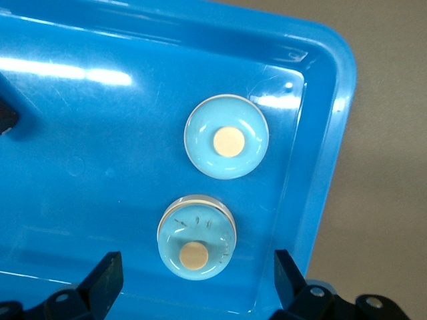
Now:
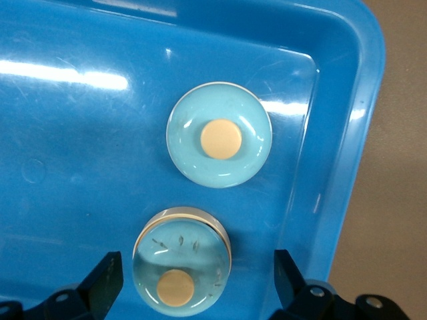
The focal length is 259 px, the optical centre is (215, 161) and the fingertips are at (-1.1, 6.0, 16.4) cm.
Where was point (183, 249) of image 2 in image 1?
[199, 227]
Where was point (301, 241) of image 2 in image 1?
[292, 223]
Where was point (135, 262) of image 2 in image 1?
[161, 237]
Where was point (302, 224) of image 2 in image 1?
[292, 209]
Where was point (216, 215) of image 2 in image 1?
[223, 200]
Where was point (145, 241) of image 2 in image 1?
[168, 220]
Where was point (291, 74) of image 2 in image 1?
[284, 86]
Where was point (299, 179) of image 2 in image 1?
[291, 172]
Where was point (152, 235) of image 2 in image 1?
[174, 216]
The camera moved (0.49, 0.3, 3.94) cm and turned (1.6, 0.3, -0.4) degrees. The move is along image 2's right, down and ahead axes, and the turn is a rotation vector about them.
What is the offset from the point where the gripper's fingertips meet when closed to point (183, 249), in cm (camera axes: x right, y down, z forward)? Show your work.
Match in image 1: (199, 227)
Lens distortion: small
With the camera's turn undone = (199, 227) rotated by (-1.6, -0.3, 0.4) degrees = (197, 235)
Disparity in x = 197 − 183 = 14 px
Pixels from centre = 197 − 215 = -18 px
Depth = (focal length × move right − pixels from centre × move ahead) / disparity = (259 × 0.49 − (-18) × 3.94) / 14 = (126.91 − (-70.92)) / 14 = 197.83 / 14 = 14.1 cm
Right of the camera = (x − centre x) × depth / focal length = (183 − 215) × 14.1 / 259 = -1.7 cm
Down from the camera = (y − centre y) × depth / focal length = (249 − 161) × 14.1 / 259 = 4.8 cm
From the fingertips = (right, down, depth) − fingertips = (-1.7, 4.8, 14.1) − (-1.1, 6.0, 16.4) = (-0.6, -1.2, -2.3) cm
Between the fingers? maybe
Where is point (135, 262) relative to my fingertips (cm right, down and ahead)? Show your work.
Match in image 1: (161, 237)
Lens distortion: small
With the camera's turn undone = (161, 237) rotated by (-1.6, -0.3, 0.4) degrees = (159, 245)
Disparity in x = 159 − 135 = 24 px
Pixels from centre = 159 − 215 = -56 px
Depth = (focal length × move right − pixels from centre × move ahead) / disparity = (259 × 0.49 − (-56) × 3.94) / 24 = (126.91 − (-220.64)) / 24 = 347.55 / 24 = 14.5 cm
Right of the camera = (x − centre x) × depth / focal length = (135 − 215) × 14.5 / 259 = -4.5 cm
Down from the camera = (y − centre y) × depth / focal length = (262 − 161) × 14.5 / 259 = 5.7 cm
From the fingertips = (right, down, depth) − fingertips = (-4.5, 5.7, 14.5) − (-1.1, 6.0, 16.4) = (-3.4, -0.3, -1.9) cm
Between the fingers? maybe
